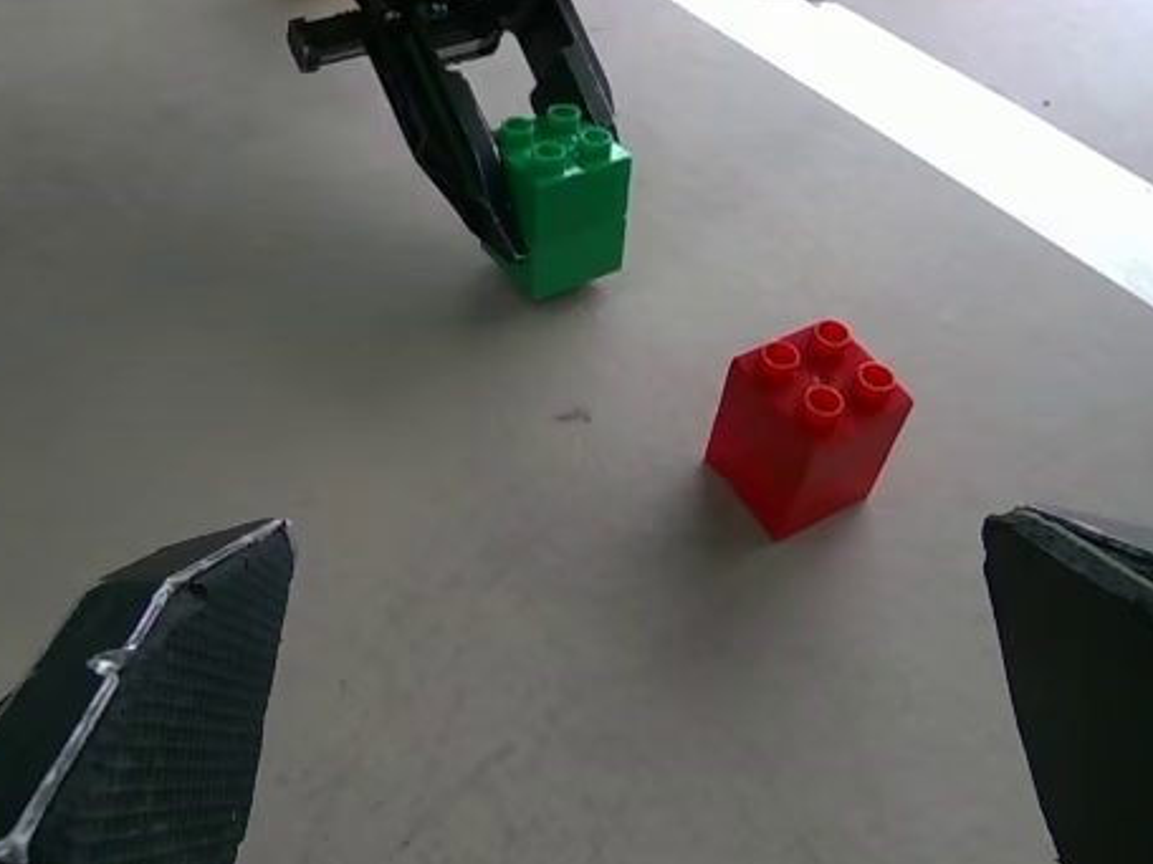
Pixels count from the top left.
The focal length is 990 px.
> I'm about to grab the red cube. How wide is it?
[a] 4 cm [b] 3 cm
a
